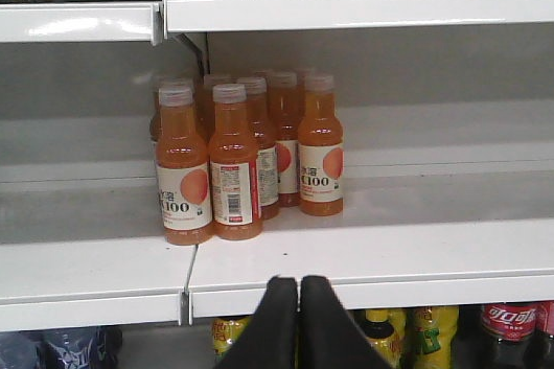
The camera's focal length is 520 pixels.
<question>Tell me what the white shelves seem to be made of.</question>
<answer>The shelves seem to be made of white-painted metal.</answer>
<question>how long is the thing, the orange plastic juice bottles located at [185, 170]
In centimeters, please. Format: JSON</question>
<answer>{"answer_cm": 20.3}</answer>
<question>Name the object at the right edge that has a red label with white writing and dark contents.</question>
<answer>a cola bottle</answer>
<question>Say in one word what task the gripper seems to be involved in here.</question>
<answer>restocking</answer>
